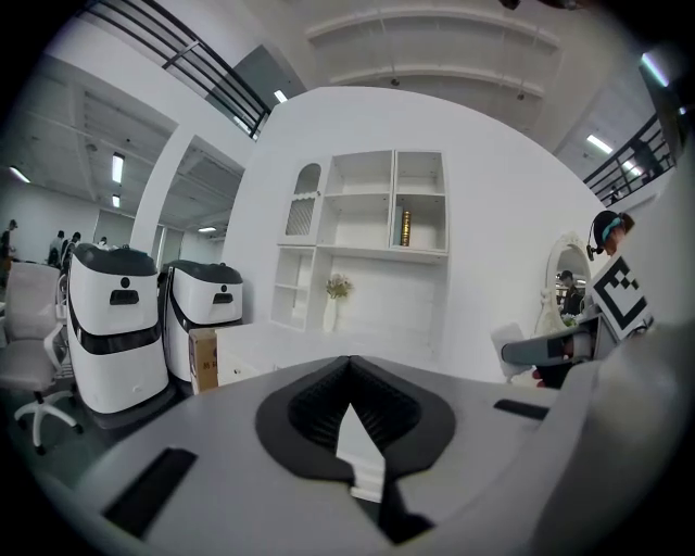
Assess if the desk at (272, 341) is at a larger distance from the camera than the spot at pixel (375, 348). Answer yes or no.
no

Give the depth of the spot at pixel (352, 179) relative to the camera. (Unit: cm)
about 112 cm

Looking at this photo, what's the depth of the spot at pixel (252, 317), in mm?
about 1334 mm

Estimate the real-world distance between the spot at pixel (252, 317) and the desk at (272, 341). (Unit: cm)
about 82 cm

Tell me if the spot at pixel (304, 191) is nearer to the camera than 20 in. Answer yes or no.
no

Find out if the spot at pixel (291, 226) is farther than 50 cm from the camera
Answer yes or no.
yes

